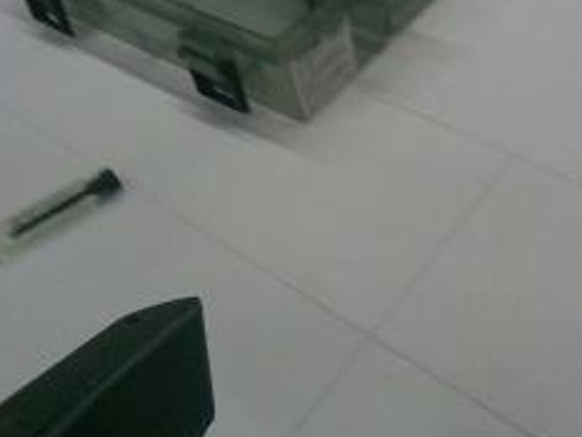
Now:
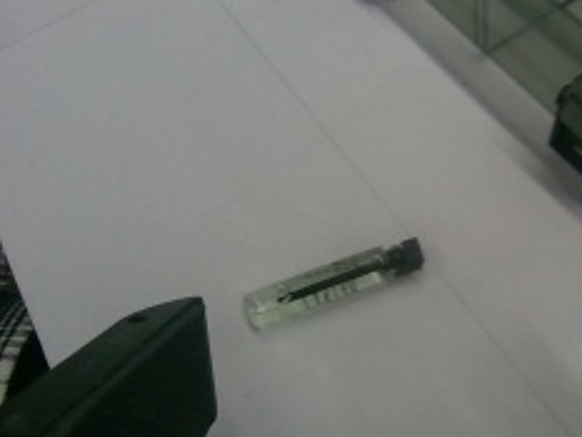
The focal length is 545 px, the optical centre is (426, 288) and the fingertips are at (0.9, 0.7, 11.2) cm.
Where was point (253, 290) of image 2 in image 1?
out of view
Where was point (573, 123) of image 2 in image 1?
[196, 68]
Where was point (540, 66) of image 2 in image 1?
[165, 39]
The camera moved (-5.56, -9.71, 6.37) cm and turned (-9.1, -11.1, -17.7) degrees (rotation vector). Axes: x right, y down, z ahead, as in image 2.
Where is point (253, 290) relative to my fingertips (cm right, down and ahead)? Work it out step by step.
In image 1: out of view, so can't triangulate
Estimated depth: about 15.4 cm
Right of the camera = (x - centre x) * depth / focal length = (253 - 426) * 15.4 / 545 = -4.9 cm
Down from the camera = (y - centre y) * depth / focal length = (290 - 288) * 15.4 / 545 = 0.1 cm
Offset = (right, down, depth) - fingertips = (-4.9, 0.1, 15.4) - (0.9, 0.7, 11.2) = (-5.8, -0.6, 4.2) cm
Between the fingers? no
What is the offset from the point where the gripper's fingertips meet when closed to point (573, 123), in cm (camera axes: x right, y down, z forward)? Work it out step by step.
In image 1: (196, 68)
Lens distortion: small
With the camera's turn undone = (196, 68) rotated by (9.1, 11.1, 17.7) degrees = (389, -73)
Shift in y = -73 - 123 = -196 px
Pixels from centre = -73 - 288 = -361 px
Depth = (focal length * move down - pixels from centre * move ahead) / shift = (545 * (-9.71) - (-361) * 6.37) / (-196) = (-5291.95 - (-2299.57)) / (-196) = -2992.38 / (-196) = 15.3 cm
Right of the camera = (x - centre x) * depth / focal length = (573 - 426) * 15.3 / 545 = 4.1 cm
Down from the camera = (y - centre y) * depth / focal length = (123 - 288) * 15.3 / 545 = -4.6 cm
Offset = (right, down, depth) - fingertips = (4.1, -4.6, 15.3) - (0.9, 0.7, 11.2) = (3.2, -5.3, 4.1) cm
Between the fingers? no
